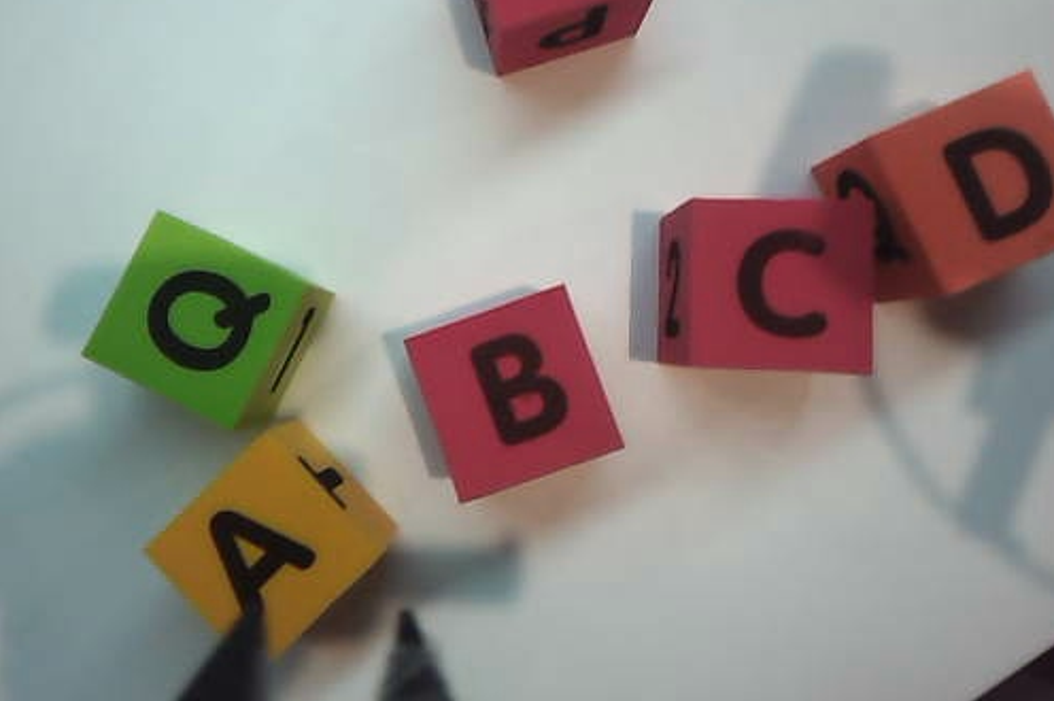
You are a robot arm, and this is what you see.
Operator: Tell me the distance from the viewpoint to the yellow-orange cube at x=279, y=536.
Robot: Its depth is about 28 cm.
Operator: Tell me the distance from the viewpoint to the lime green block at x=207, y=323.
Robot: Its depth is about 28 cm.
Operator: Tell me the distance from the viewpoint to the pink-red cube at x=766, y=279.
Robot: Its depth is about 27 cm.
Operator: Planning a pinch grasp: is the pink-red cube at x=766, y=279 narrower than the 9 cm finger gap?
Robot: yes
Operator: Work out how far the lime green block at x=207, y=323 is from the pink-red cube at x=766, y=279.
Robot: 16 cm
